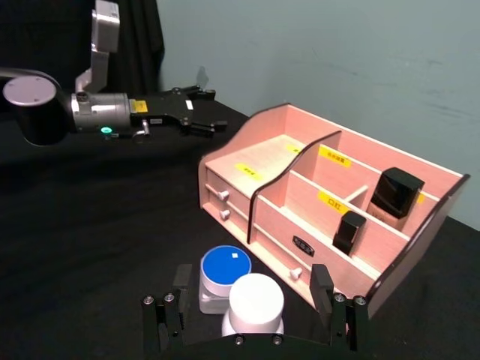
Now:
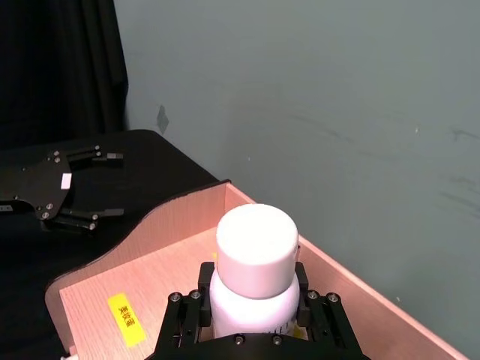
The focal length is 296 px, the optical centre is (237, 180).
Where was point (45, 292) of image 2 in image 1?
[199, 163]
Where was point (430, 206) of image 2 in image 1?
[415, 112]
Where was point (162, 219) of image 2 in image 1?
[255, 125]
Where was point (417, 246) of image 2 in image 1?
[407, 140]
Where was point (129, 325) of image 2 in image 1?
[252, 174]
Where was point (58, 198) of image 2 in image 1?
[189, 114]
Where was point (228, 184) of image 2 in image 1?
[288, 105]
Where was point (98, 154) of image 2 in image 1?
[200, 90]
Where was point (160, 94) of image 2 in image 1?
[200, 56]
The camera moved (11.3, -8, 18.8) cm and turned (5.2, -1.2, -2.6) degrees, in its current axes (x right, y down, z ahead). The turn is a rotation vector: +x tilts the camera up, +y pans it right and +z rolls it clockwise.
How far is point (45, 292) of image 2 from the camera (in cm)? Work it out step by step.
Match in image 1: (199, 163)
Lens distortion: small
With the camera's turn undone = (199, 163) rotated by (-5.2, 1.2, 2.6) degrees = (206, 188)
Parallax in x = 206 - 45 = 161 px
Pixels from centre = 206 - 237 = -31 px
Depth = (focal length · move right - pixels from centre · move ahead) / parallax = (296 · 11.3 - (-31) · 18.8) / 161 = (3344.8 - (-582.8)) / 161 = 3927.6 / 161 = 24.4 cm
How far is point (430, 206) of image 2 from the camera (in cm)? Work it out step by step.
Match in image 1: (415, 112)
Lens distortion: small
With the camera's turn undone = (415, 112) rotated by (-5.2, 1.2, 2.6) degrees = (423, 147)
Parallax in y = 147 - 206 = -59 px
Pixels from centre = 147 - 180 = -33 px
Depth = (focal length · move down - pixels from centre · move ahead) / parallax = (296 · (-8) - (-33) · 18.8) / (-59) = (-2368 - (-620.4)) / (-59) = -1747.6 / (-59) = 29.6 cm
